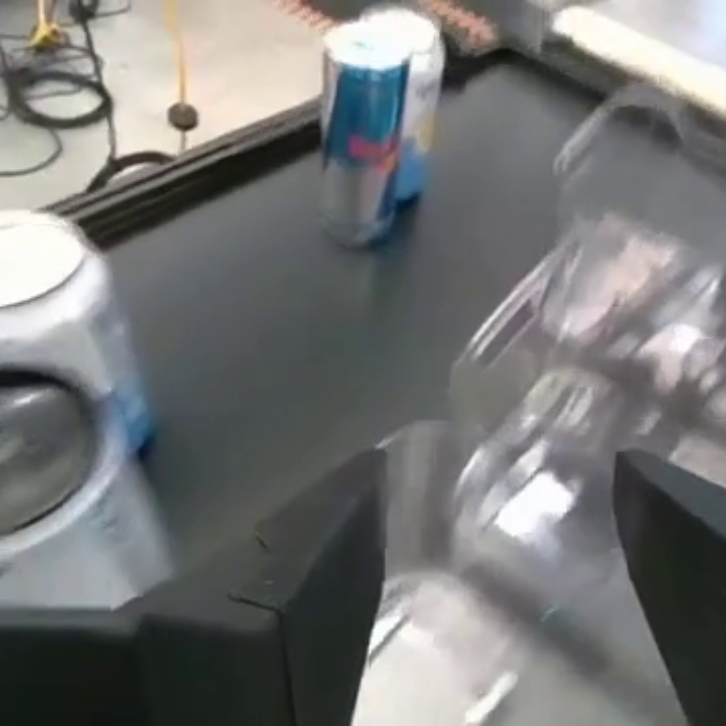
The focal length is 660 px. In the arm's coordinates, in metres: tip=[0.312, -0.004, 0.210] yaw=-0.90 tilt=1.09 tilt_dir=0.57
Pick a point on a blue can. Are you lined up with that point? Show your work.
Blue can: pixel (368, 57)
Spot straight below the gripper: below the image
Offset right in the image ≈ -0.038 m
Offset up in the image ≈ 0.332 m
Image right, in the arm's axes = (cos(yaw), sin(yaw)) = (cos(-0.90), sin(-0.90)) = (0.622, -0.783)
Image up, in the arm's axes = (-sin(yaw), cos(yaw)) = (0.783, 0.622)
Move = offset right × image right + offset up × image up = -0.038 × (0.622, -0.783) + 0.332 × (0.783, 0.622) = (0.236, 0.236) m
Goal = tip + move = (0.312, -0.004) + (0.236, 0.236) = (0.548, 0.232) m
Distance to move = √(0.236² + 0.236²) = 0.334 m
Lined up (within 0.02 m)? 0.334 ≥ 0.02, so no
